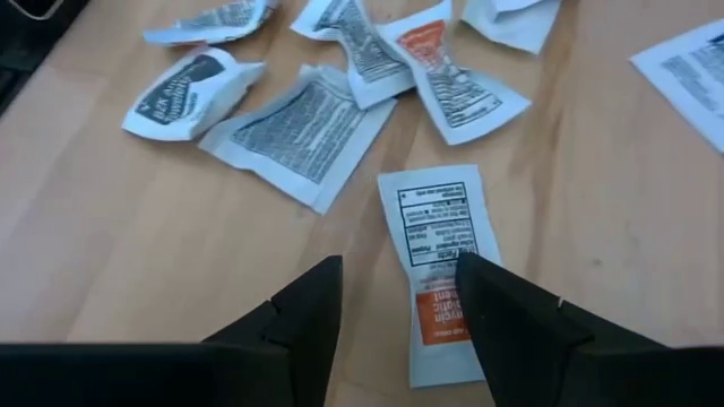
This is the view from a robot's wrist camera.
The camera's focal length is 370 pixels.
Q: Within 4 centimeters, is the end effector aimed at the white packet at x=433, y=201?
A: Yes
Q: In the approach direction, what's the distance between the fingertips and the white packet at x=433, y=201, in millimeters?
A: 17
